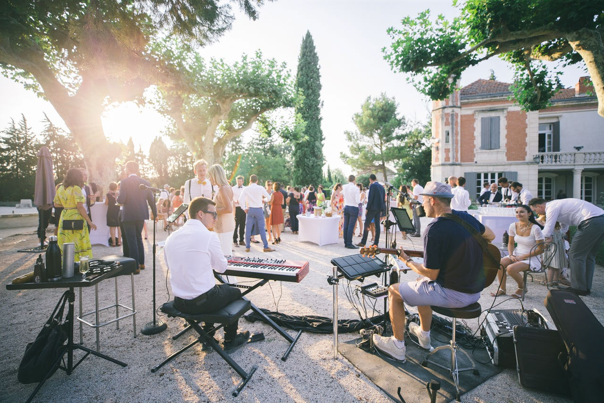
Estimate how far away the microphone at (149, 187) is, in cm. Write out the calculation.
Edges: (139, 185), (159, 191)
Real span across the line of sight: about 25.6 cm
Span in the image = sqrt((159 - 139)^2 + (191 - 185)^2) = 21 px
Focal length: about 280 px
Distance = focal length * real span / span in the image = 280 * 25.6 / 21 = 341.3 cm
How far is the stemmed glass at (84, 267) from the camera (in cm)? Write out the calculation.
Edges: (84, 256), (83, 278)
Real span across the line of sight: about 21.3 cm
Span in the image = sqrt((84 - 83)^2 + (278 - 256)^2) = 22 px
Distance = focal length * real span / span in the image = 280 * 21.3 / 22 = 271.1 cm
